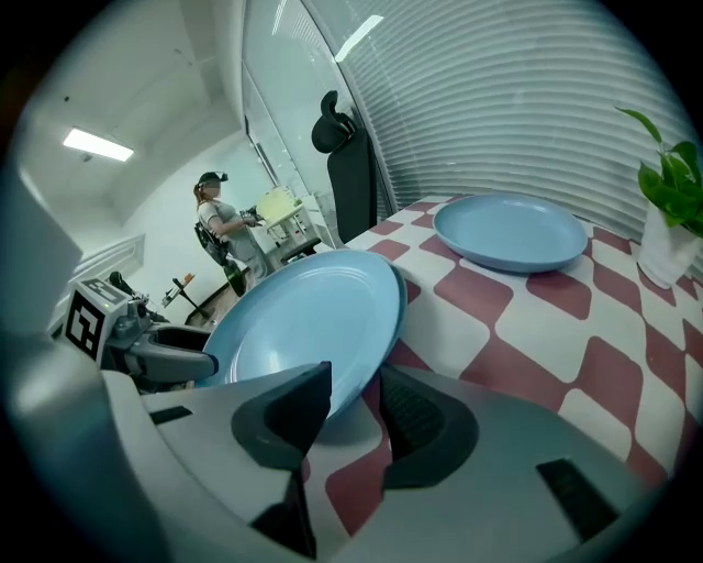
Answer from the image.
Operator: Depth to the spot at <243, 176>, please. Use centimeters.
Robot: 253.3
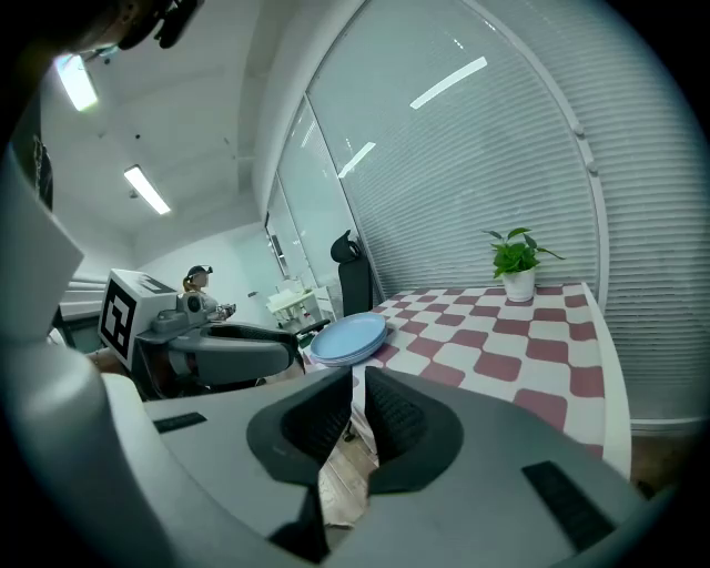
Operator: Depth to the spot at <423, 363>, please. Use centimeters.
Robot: 33.7
